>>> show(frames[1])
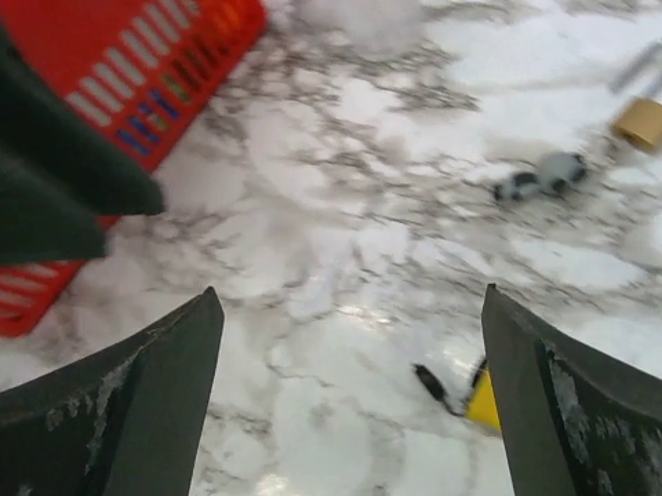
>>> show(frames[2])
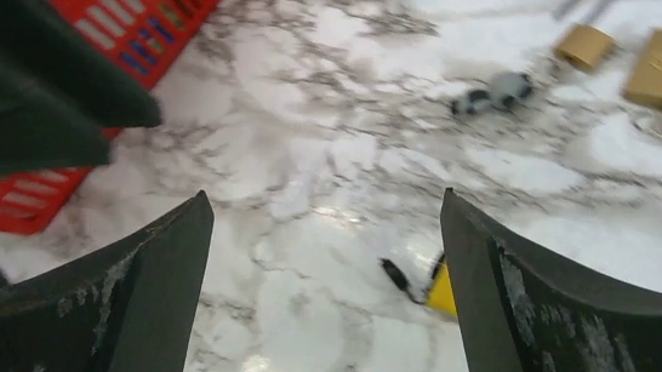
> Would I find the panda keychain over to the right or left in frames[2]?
right
